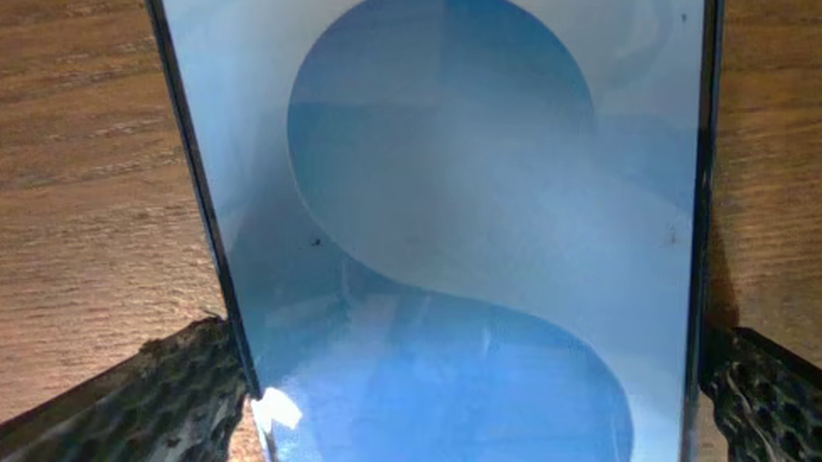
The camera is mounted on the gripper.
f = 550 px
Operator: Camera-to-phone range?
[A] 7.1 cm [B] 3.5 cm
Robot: [A]
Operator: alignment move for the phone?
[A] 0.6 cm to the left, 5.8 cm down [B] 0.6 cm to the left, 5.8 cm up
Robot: [B]
